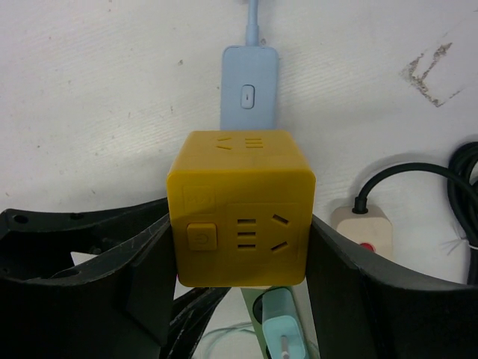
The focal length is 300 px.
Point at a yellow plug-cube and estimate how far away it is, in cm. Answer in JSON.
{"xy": [241, 186], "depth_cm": 11.5}
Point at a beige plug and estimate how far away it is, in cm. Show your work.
Position in the image: (369, 229)
Opposite edges: (336, 209), (392, 237)
Size in the image = sqrt((392 - 336)^2 + (237 - 209)^2) = 63 px
Real size: about 5.1 cm
Depth = focal length * real size / size in the image = 300 * 5.1 / 63 = 24.3 cm
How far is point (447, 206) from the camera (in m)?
0.257
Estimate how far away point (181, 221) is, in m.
0.120
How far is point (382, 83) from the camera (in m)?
0.242
